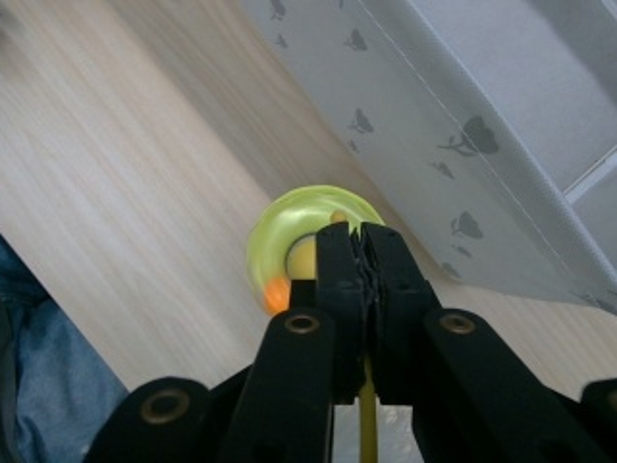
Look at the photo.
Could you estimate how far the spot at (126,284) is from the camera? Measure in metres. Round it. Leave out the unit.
0.35
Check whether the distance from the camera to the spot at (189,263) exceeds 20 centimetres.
yes
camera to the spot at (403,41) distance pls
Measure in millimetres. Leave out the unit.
182
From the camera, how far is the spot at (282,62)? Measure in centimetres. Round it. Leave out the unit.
35
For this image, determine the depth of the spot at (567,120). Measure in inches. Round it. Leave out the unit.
15
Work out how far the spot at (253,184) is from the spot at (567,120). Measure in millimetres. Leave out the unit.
286
